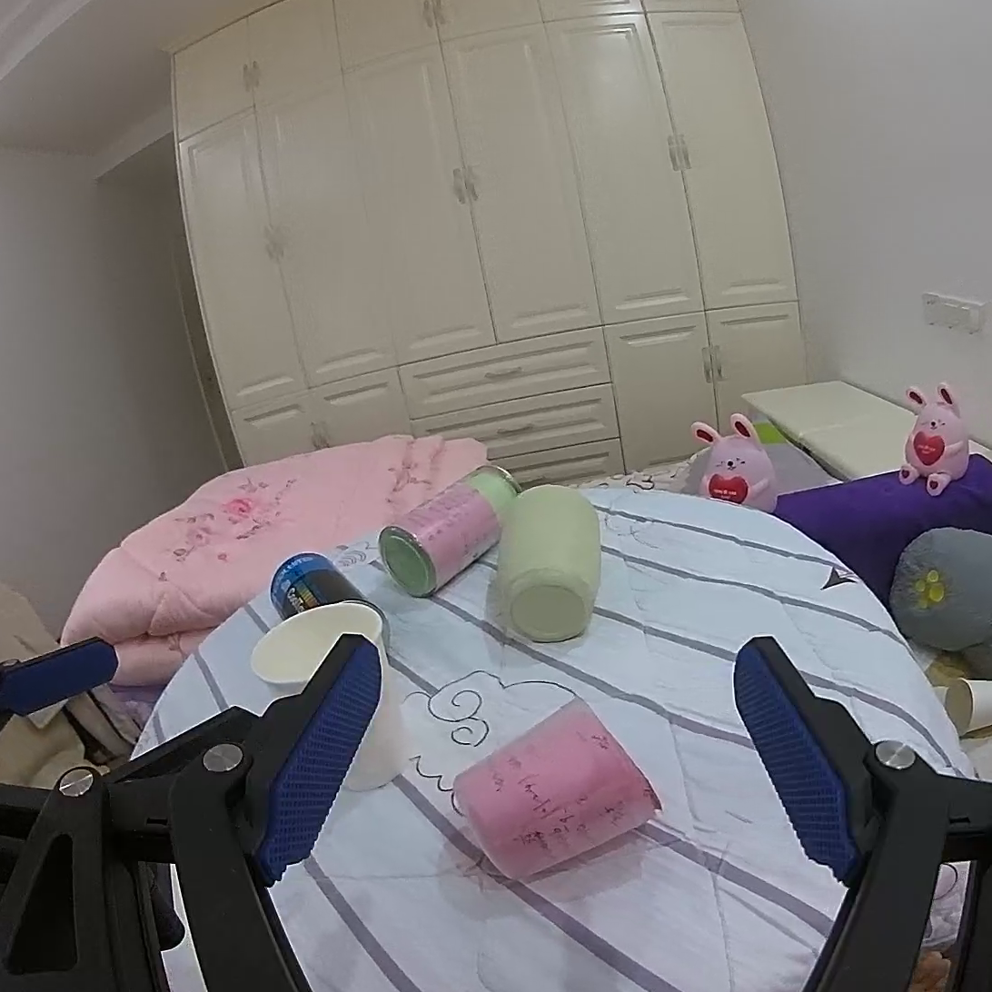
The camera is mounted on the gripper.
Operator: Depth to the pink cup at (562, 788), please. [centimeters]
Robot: 19.4 centimeters.
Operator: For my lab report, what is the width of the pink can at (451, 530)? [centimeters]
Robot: 6.4 centimeters.
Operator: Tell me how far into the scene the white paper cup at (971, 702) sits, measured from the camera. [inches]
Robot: 19.9 inches.
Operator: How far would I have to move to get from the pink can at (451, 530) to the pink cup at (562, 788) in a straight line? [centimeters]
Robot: 29.2 centimeters.
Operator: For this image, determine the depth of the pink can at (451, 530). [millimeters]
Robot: 459 millimeters.
